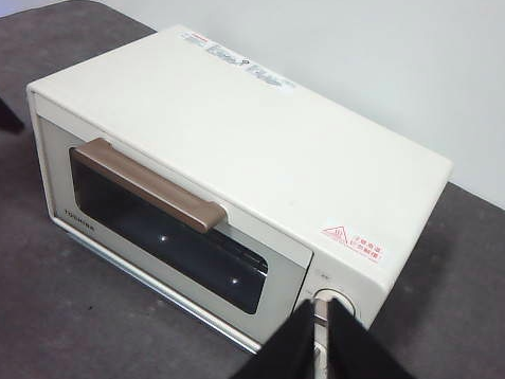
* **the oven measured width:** 35.6 cm
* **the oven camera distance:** 46.2 cm
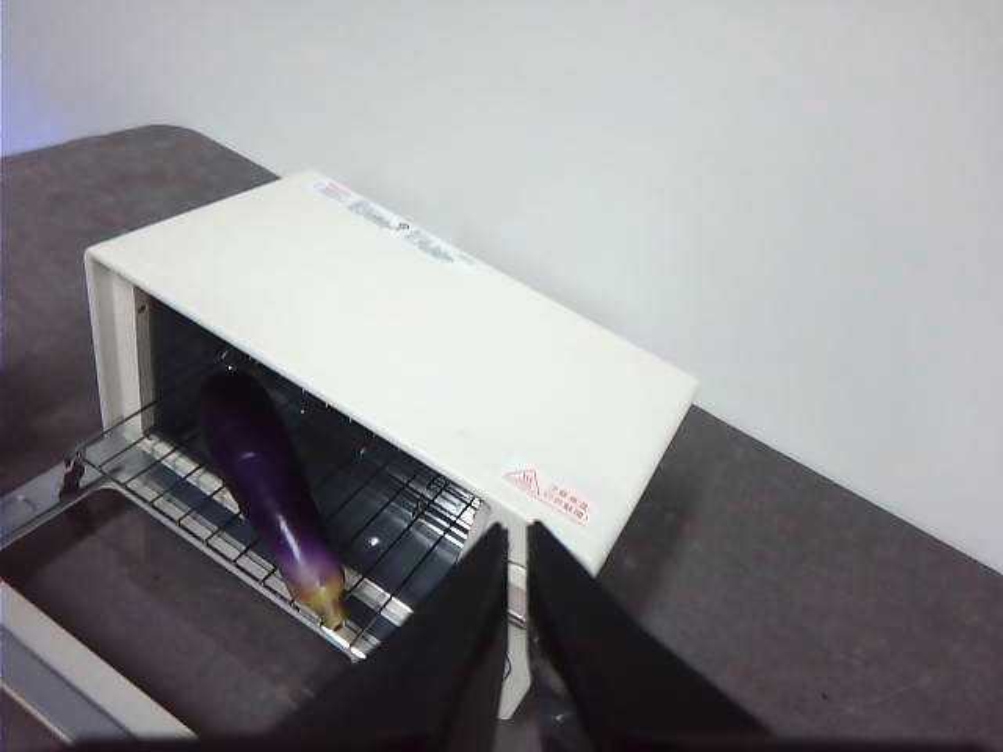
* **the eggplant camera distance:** 44.0 cm
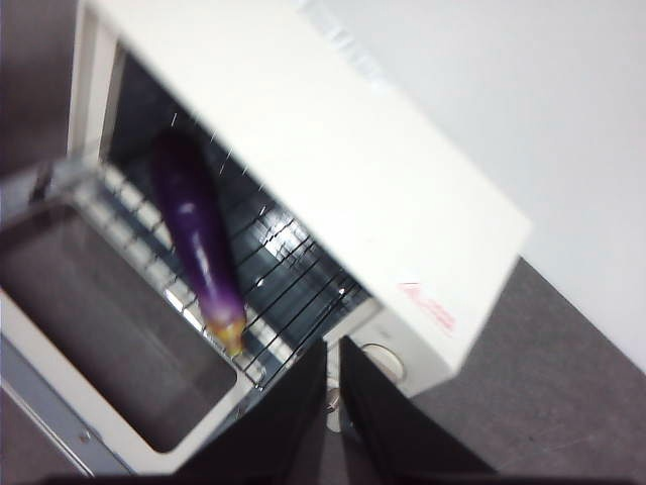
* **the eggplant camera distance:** 35.4 cm
